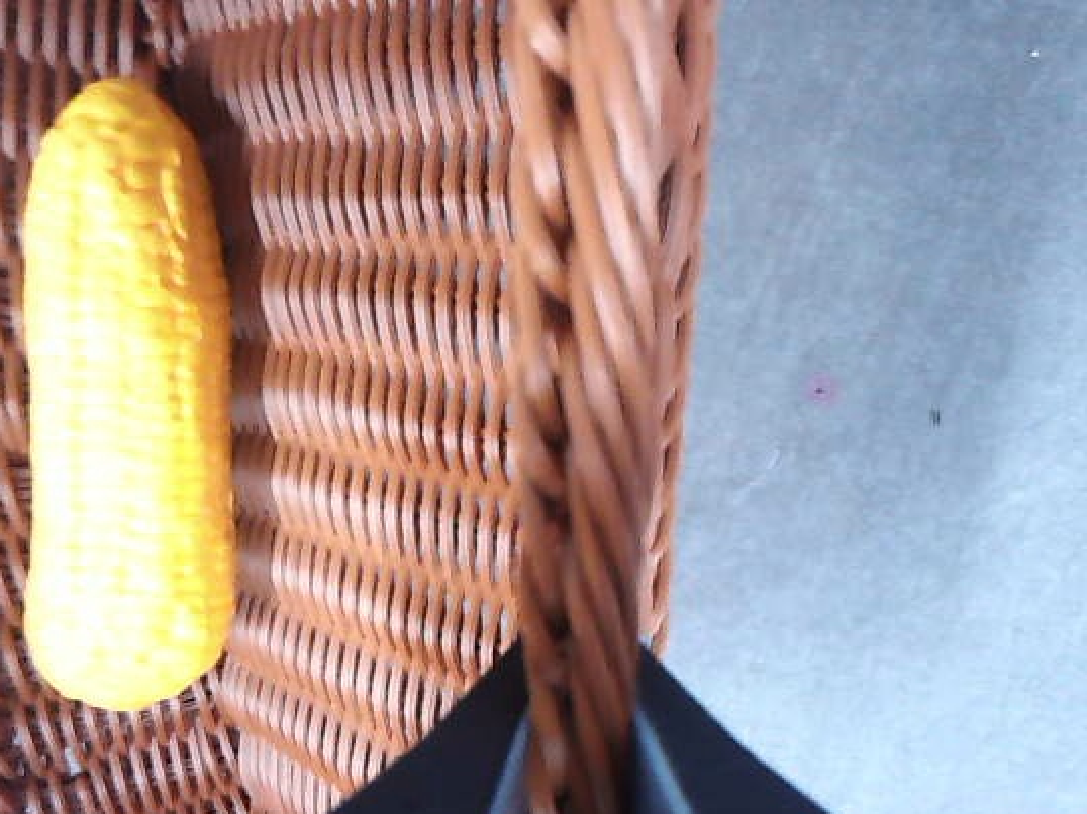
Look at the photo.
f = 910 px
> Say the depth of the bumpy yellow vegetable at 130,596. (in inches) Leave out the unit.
8.0
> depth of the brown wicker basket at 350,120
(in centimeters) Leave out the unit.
18.6
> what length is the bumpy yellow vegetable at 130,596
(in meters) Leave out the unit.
0.140
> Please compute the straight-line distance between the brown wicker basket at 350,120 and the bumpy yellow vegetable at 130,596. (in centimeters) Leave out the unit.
11.4
